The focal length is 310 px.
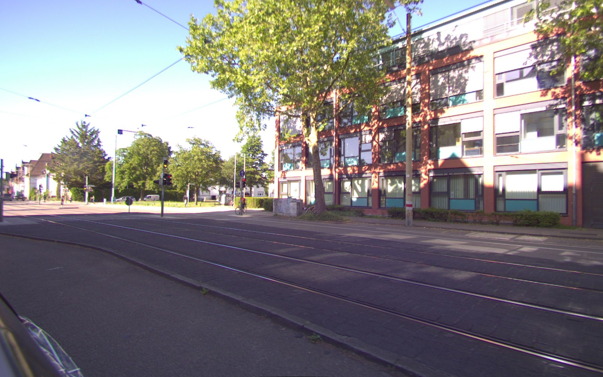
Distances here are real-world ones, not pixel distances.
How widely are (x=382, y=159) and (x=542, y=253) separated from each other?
1581 centimetres

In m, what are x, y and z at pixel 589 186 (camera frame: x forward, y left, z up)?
(15.10, -14.11, 0.04)

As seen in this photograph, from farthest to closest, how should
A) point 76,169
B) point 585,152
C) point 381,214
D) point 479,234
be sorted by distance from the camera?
point 76,169
point 381,214
point 585,152
point 479,234

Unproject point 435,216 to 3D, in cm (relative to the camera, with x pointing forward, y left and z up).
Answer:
(1886, -833, -172)

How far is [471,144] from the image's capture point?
2046 cm

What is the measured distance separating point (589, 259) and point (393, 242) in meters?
4.65

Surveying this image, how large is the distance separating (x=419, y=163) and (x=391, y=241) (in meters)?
12.4

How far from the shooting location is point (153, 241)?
9.75 metres

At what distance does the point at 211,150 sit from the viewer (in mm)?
43229

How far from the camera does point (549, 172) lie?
16.4 m

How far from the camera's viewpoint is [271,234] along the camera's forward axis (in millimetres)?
11977

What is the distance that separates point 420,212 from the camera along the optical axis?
19595 millimetres

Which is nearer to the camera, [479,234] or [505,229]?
[479,234]

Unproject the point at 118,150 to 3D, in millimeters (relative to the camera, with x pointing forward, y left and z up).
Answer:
(55881, 31814, 6300)

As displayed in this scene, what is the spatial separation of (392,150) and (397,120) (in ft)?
6.73

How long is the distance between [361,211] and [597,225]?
1217cm

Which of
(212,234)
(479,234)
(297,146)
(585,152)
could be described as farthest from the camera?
(297,146)

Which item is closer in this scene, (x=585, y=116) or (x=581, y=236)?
(x=581, y=236)

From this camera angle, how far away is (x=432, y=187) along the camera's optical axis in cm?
2056

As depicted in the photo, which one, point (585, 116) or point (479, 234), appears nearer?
point (479, 234)

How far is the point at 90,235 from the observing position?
11295 millimetres

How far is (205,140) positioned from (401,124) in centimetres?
2899

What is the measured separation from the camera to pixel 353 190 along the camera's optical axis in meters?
25.3
